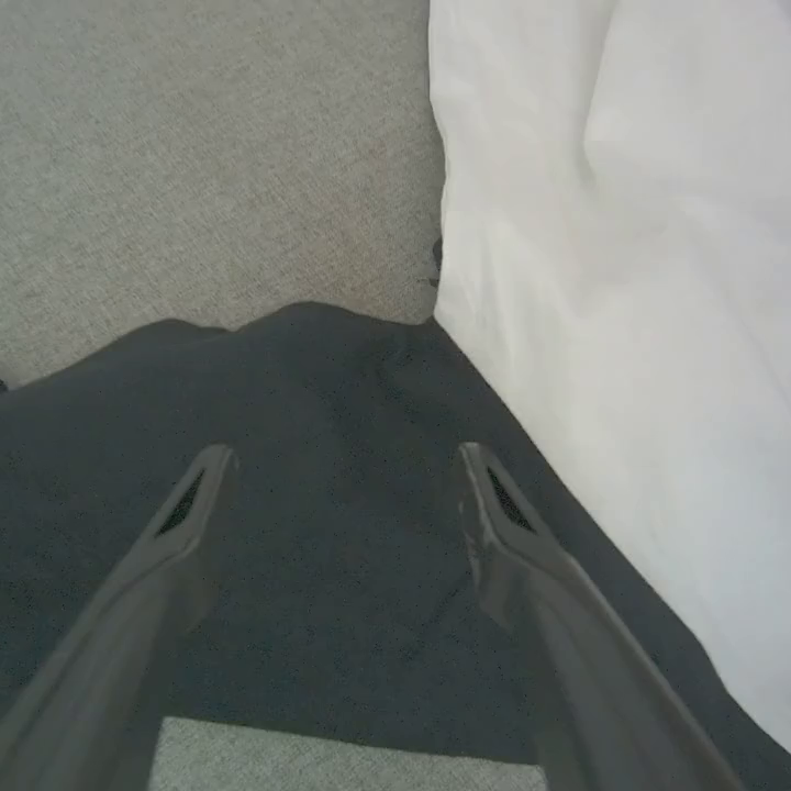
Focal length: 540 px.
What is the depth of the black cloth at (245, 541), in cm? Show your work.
True size ≈ 13.0 cm
Edges: (237, 723), (255, 322)
Apparent size = √((255 - 237)² + (723 - 322)²) = 401 px
Depth = focal length · true size / apparent size = 540 · 13.0 / 401 = 17.5 cm
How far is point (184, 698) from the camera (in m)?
0.162
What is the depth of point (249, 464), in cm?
18.3
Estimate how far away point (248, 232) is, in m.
0.214
